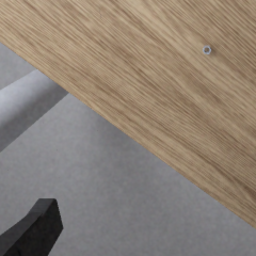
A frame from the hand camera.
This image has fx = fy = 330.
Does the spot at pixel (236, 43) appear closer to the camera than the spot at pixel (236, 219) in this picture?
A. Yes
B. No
A. Yes
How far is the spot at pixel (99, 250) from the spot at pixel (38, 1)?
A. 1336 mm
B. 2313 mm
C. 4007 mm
A. 1336 mm
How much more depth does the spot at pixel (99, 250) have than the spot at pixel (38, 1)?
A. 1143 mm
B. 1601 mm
A. 1143 mm
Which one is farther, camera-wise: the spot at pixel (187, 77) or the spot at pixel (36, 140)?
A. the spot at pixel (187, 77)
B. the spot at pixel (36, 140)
B. the spot at pixel (36, 140)
